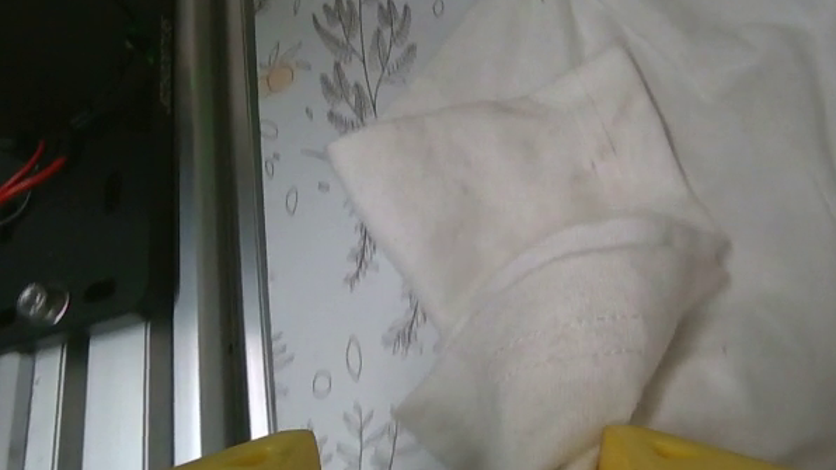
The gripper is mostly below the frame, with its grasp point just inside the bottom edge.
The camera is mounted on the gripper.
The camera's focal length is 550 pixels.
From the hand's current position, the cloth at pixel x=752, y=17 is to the right.
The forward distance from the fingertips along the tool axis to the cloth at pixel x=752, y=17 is 10.8 cm.
